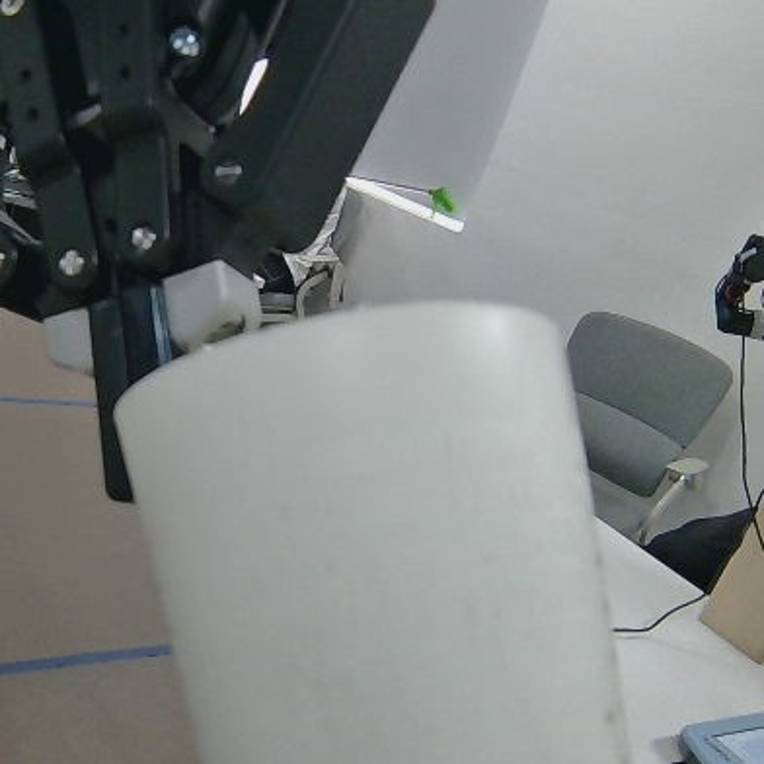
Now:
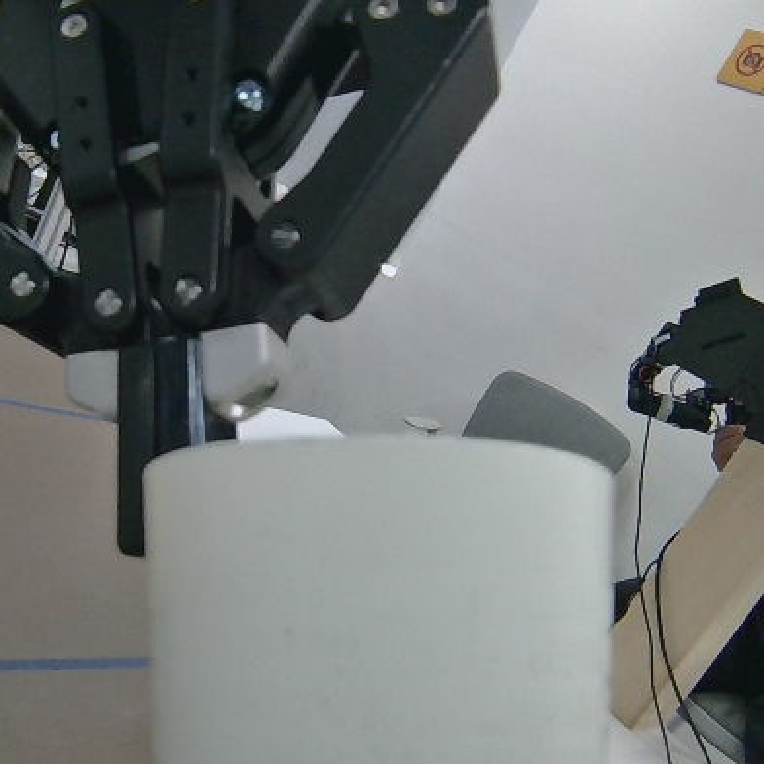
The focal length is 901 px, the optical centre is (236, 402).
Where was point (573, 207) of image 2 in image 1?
[641, 132]
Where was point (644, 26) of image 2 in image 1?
out of view
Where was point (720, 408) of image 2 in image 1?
out of view
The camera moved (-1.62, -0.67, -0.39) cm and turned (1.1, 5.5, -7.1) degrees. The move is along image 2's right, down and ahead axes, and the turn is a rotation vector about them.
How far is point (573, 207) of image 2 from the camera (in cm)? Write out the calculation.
In image 1: (641, 132)
Lens distortion: small
Corrected for the turn = (641, 132) rotated by (-1.1, -5.5, 7.1) degrees = (567, 205)
Shift in x = 567 − 573 = -6 px, too small to triangulate
Estimated depth ≈ 283.4 cm
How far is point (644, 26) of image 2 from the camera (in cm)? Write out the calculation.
In image 1: out of view, so can't triangulate
Estimated depth ≈ 273.6 cm
